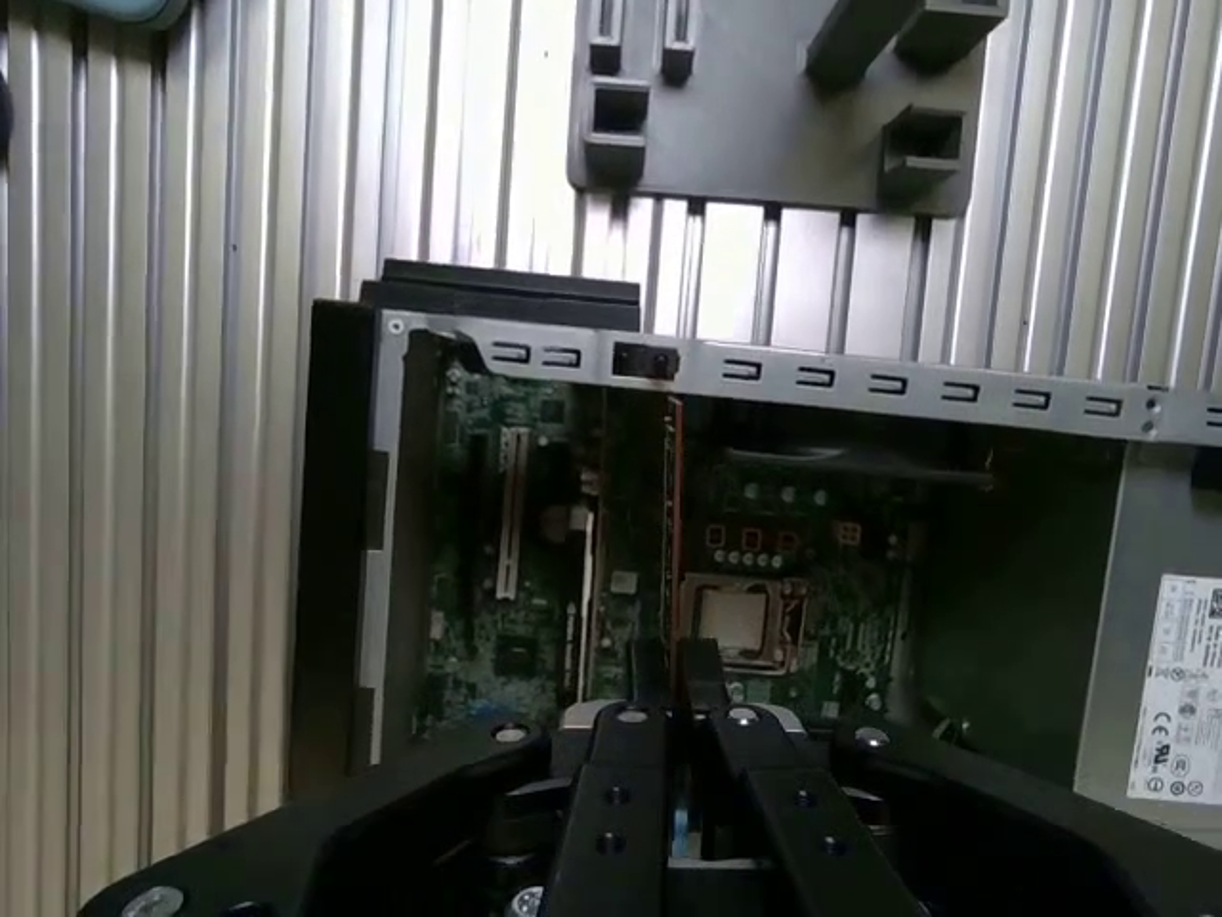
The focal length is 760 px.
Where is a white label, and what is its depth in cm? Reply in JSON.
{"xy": [1184, 690], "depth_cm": 25.1}
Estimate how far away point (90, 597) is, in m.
0.403
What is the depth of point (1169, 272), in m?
0.387
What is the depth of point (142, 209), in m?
0.383
